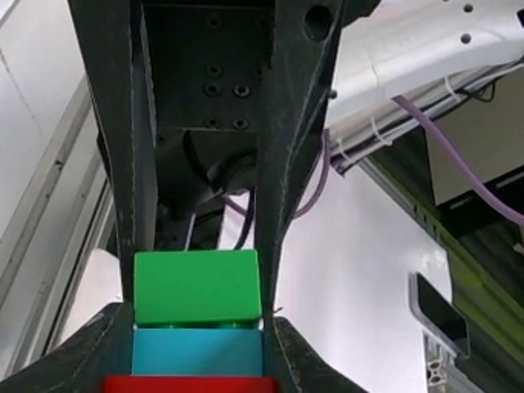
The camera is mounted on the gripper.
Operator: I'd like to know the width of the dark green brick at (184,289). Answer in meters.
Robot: approximately 0.02 m
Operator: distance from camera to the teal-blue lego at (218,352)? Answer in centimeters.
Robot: approximately 14 cm
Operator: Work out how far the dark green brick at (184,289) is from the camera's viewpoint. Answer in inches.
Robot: approximately 6 in
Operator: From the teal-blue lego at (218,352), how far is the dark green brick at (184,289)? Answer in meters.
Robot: approximately 0.02 m
